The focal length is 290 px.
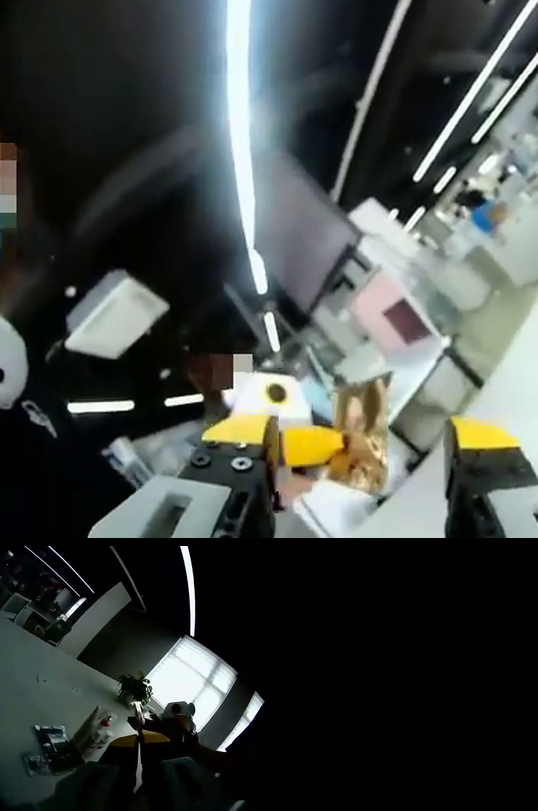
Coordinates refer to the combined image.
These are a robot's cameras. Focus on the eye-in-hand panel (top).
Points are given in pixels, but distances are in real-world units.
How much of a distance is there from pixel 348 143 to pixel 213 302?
291.4 centimetres

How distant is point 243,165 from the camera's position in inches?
88.97

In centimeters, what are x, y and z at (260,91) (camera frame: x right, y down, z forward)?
(-18.0, -153.9, 222.6)

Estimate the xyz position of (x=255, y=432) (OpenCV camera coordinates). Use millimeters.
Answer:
(-8, 57, 91)

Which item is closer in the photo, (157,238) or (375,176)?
(157,238)

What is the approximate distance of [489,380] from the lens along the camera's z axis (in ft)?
1.54

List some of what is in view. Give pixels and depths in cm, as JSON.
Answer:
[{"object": "amber sachet", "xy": [362, 442], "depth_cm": 12.2}]

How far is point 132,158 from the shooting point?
6.612 ft

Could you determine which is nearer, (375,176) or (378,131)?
(378,131)

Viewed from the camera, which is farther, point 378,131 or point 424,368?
point 378,131

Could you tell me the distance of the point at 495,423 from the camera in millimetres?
337

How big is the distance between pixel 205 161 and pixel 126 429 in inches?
204.58

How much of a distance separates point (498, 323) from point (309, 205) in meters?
2.77

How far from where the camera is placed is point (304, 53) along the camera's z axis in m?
2.09

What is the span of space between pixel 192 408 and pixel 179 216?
4359mm

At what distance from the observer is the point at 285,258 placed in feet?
3.01

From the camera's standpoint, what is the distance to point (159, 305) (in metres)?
2.97

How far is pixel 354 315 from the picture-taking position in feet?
2.97
